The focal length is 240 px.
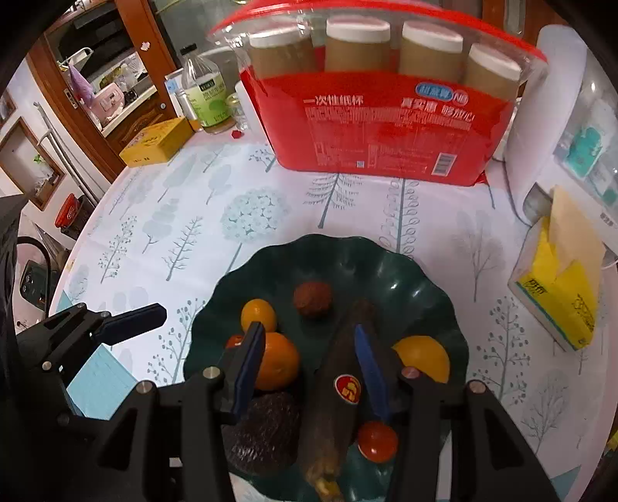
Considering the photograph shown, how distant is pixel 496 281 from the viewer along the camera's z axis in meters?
0.196

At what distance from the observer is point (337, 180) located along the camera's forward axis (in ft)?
0.926

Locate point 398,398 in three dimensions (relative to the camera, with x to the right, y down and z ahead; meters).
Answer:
(0.031, 0.046, 0.068)

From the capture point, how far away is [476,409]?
0.052 metres

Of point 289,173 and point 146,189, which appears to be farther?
point 146,189

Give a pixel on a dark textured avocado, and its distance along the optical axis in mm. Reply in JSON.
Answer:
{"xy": [266, 428], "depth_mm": 125}

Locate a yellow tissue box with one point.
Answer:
(556, 293)

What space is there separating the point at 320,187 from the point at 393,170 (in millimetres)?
92

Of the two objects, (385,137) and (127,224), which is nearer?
(385,137)

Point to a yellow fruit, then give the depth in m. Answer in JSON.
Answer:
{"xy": [423, 357], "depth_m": 0.138}

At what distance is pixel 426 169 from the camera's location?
0.242m

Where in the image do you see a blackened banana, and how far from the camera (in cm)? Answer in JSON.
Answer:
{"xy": [340, 371], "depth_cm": 15.0}

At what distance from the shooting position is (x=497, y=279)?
19.7 cm

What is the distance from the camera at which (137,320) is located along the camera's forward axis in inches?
4.99

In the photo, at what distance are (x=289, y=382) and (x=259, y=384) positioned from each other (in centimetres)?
2.3

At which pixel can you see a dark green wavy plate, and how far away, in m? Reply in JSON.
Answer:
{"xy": [405, 270], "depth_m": 0.194}

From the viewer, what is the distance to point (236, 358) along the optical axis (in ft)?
0.293

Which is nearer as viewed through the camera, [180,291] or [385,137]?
[385,137]

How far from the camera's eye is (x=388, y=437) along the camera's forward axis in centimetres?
13.1

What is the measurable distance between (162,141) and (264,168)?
0.811 ft

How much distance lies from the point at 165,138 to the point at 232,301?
1.244 feet

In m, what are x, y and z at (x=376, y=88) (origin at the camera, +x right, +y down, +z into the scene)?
(0.057, -0.153, 0.156)

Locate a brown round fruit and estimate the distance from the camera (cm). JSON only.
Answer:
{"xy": [312, 299], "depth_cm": 18.8}
